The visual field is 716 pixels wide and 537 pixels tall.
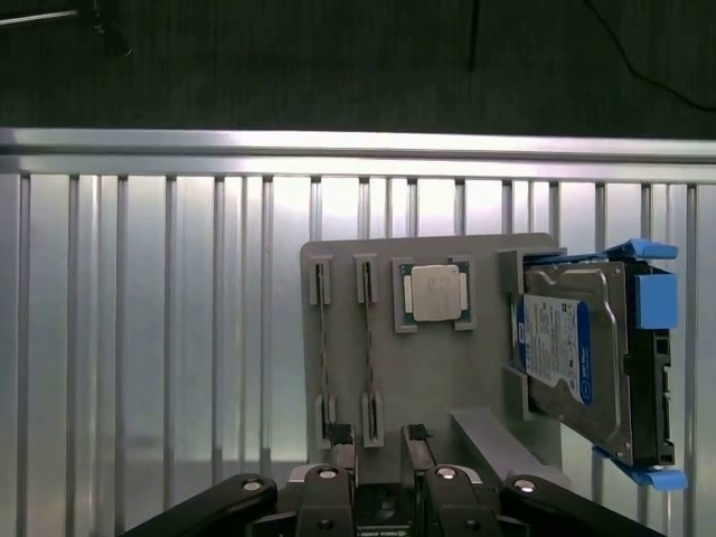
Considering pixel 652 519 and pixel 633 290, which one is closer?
pixel 633 290

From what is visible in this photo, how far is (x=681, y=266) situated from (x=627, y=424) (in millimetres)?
230

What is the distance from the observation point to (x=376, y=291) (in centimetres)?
33.6

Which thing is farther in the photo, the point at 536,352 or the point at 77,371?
the point at 77,371

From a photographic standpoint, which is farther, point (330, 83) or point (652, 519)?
point (330, 83)

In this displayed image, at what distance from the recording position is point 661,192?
37.2cm

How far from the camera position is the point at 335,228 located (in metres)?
0.364

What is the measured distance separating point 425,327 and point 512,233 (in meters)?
0.108

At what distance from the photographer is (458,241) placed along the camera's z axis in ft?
1.180

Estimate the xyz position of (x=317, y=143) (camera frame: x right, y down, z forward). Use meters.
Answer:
(-0.033, -0.108, 0.365)

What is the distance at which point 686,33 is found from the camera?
1270 millimetres

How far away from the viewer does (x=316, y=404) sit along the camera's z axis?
1.130 ft

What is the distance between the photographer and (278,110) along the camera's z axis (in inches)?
47.64

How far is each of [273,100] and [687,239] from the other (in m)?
1.081

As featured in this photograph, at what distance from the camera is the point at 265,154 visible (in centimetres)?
36.9

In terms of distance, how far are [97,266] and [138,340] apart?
70 mm

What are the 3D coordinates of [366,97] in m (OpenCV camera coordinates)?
(0.026, -0.489, 1.221)

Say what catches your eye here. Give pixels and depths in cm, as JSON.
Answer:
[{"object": "square silver processor", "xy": [434, 294], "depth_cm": 34.3}]
